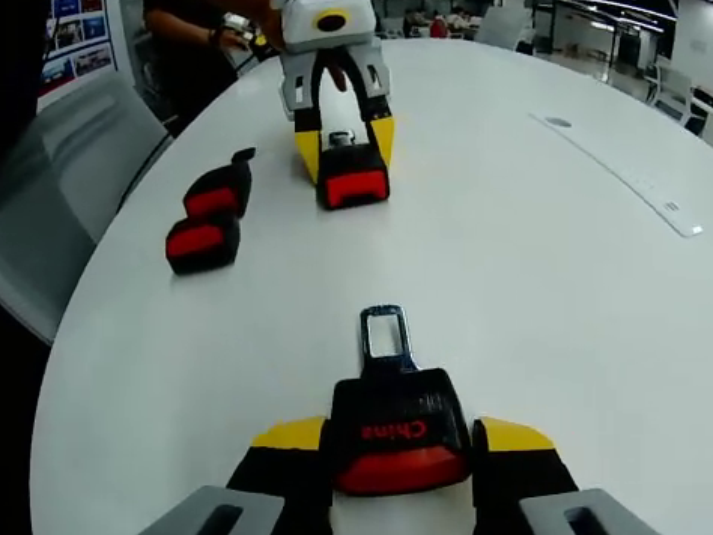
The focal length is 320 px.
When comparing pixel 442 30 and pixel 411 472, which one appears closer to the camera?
pixel 411 472

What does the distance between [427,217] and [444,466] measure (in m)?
0.176

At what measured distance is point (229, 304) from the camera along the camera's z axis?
18.9 centimetres

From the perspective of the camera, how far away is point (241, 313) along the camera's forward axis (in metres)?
0.182

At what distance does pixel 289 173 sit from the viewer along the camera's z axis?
1.003 ft

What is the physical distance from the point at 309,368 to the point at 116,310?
0.177 meters

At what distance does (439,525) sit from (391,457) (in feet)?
0.149

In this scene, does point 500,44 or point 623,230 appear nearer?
point 623,230

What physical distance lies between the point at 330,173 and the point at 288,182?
0.080 meters

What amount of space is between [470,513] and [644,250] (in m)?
0.234

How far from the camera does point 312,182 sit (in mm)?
285

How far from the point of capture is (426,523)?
3.63 inches

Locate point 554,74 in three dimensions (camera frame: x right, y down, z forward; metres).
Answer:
(0.578, -0.606, 0.699)

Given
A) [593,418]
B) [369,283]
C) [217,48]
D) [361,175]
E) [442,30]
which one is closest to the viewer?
[593,418]

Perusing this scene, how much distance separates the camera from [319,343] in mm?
161

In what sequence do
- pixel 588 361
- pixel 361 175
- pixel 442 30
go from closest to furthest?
pixel 588 361
pixel 361 175
pixel 442 30

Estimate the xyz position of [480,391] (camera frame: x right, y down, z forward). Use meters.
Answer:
(0.056, 0.057, 0.130)

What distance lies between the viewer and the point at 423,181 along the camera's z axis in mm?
265

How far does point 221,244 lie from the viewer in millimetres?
198

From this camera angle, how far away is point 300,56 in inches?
9.26

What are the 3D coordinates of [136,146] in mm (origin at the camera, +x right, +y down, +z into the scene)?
(-377, -207, 416)

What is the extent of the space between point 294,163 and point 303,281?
17.9 cm

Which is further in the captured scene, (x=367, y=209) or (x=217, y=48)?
(x=217, y=48)
